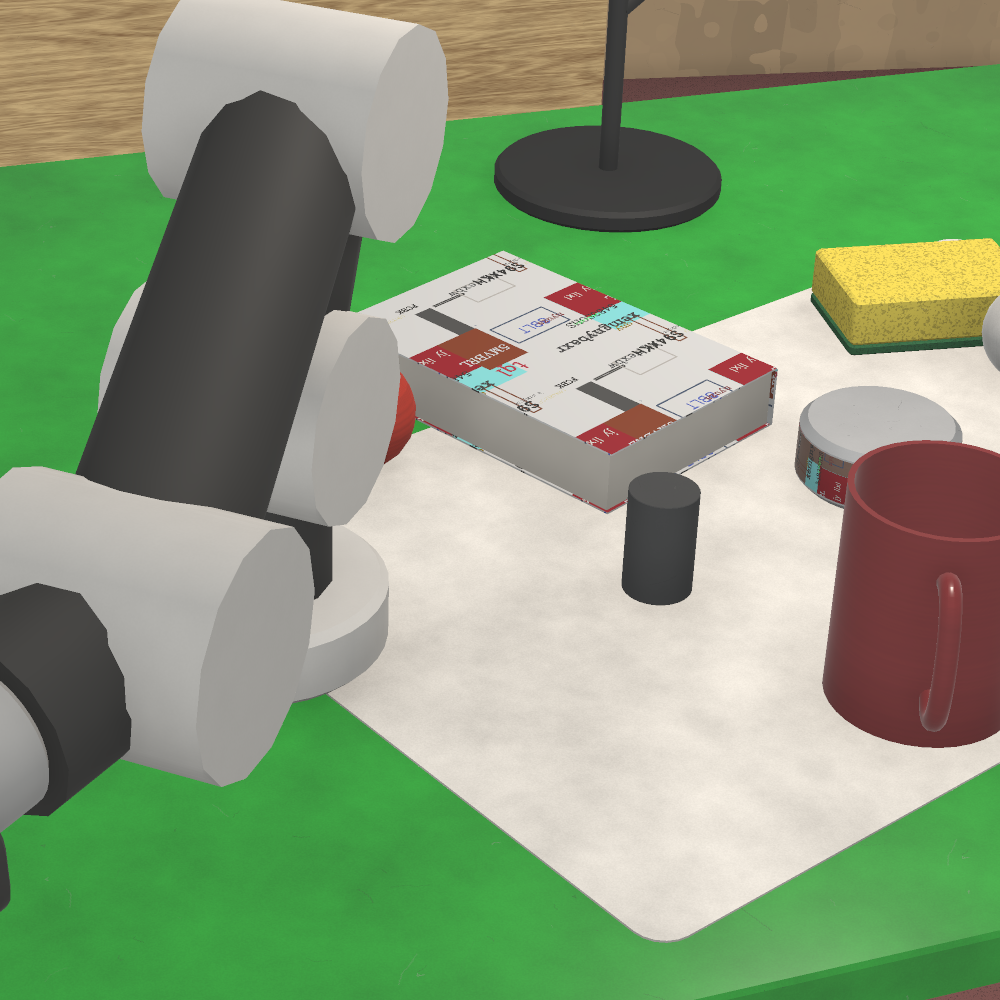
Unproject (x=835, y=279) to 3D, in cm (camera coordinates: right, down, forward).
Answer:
(19.6, -12.9, 145.0)

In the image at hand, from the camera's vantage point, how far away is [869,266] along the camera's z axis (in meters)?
1.461

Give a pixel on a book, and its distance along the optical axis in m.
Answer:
(570,379), 1.324 m

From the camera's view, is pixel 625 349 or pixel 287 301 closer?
pixel 287 301

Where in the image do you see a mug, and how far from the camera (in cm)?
[918,596], 107.2 cm

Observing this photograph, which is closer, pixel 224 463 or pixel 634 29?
pixel 224 463

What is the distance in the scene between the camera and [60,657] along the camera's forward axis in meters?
0.832

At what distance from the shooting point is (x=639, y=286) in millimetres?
1509

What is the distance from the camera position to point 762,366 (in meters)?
1.345

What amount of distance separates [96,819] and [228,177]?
0.275m

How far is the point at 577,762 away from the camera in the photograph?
3.579 feet

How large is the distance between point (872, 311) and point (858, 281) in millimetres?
27

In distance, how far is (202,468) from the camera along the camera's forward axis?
90.2 centimetres

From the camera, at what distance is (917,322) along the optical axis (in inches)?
56.49

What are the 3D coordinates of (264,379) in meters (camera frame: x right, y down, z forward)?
(-0.089, -0.046, 0.944)

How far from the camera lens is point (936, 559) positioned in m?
1.061

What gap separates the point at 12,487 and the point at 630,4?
79.9 centimetres

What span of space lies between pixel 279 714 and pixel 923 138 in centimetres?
95.9

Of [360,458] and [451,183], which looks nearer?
[360,458]
